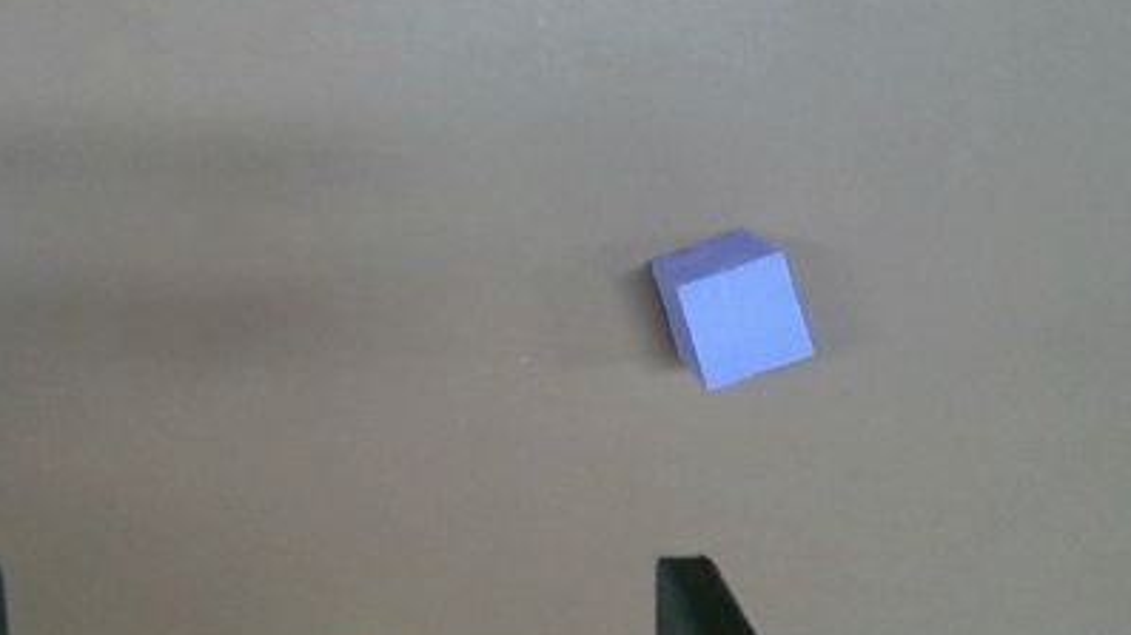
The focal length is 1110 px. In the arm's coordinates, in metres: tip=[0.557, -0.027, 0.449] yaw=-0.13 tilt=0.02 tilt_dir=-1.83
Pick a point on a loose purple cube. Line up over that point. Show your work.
Loose purple cube: at (730, 308)
Where the gripper would land: (382, 171)
Gap right in the image ≈ 0.178 m
Gap up in the image ≈ -0.065 m
Image right, in the arm's axes = (cos(yaw), sin(yaw)) = (cos(-0.13), sin(-0.13)) = (0.992, -0.130)
Image up, in the arm's axes = (-sin(yaw), cos(yaw)) = (0.130, 0.992)
Move = gap right × image right + gap up × image up = 0.178 × (0.992, -0.130) + (-0.065) × (0.130, 0.992) = (0.168, -0.088) m
New position = tip + move = (0.557, -0.027) + (0.168, -0.088) = (0.725, -0.115) m
Length of the move = √(0.168² + (-0.088)²) = 0.190 m
Lined up before the move (within 0.02 m)? 0.190 ≥ 0.02, so no
